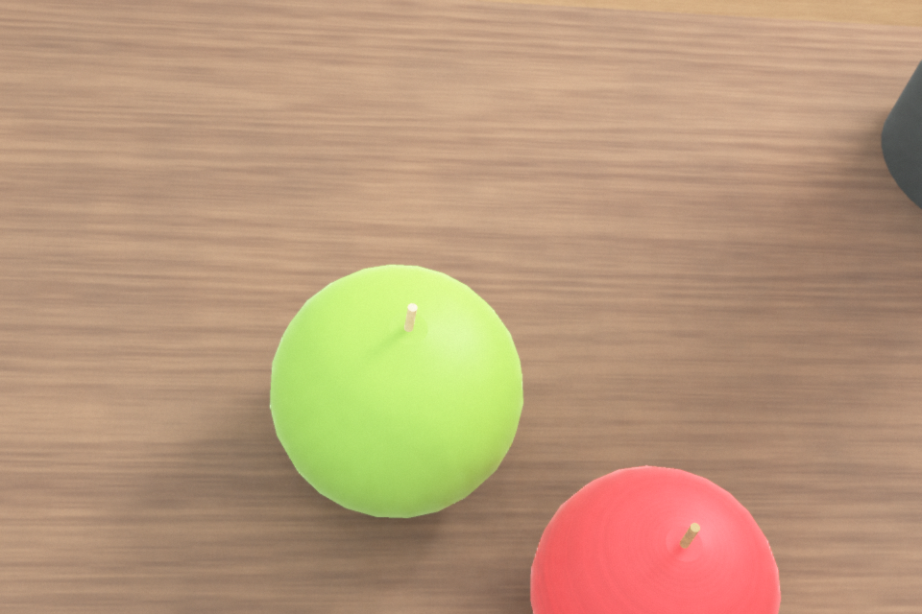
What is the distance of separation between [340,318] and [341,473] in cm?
4.2

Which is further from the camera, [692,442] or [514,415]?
[692,442]

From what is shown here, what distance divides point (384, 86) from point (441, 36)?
3.6 centimetres

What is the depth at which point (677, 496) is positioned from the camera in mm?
351

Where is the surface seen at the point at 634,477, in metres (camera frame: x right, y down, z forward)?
(0.047, 0.046, 0.360)

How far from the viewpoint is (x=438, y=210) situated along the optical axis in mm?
471

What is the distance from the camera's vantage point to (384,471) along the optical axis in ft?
1.173

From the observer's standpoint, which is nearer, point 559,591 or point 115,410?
point 559,591

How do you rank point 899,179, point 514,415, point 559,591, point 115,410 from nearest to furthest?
1. point 559,591
2. point 514,415
3. point 115,410
4. point 899,179

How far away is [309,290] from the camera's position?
1.459ft

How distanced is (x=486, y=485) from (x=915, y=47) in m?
0.280

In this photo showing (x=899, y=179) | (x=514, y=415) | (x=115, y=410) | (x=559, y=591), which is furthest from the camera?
(x=899, y=179)

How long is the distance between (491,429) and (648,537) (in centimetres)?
5.3

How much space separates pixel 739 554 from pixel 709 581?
0.041 feet

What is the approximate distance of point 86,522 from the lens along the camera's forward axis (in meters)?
0.389

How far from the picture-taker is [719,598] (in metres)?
0.337

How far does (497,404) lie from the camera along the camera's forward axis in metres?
0.366

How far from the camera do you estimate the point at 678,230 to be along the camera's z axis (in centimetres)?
48.0

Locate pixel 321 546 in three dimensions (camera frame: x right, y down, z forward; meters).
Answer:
(-0.041, 0.071, 0.395)

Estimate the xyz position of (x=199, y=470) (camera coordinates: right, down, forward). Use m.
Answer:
(-0.079, 0.050, 0.403)

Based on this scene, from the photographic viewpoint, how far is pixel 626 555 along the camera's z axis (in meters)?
0.340

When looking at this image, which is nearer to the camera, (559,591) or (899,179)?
(559,591)

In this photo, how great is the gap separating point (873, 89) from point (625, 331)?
0.167 metres
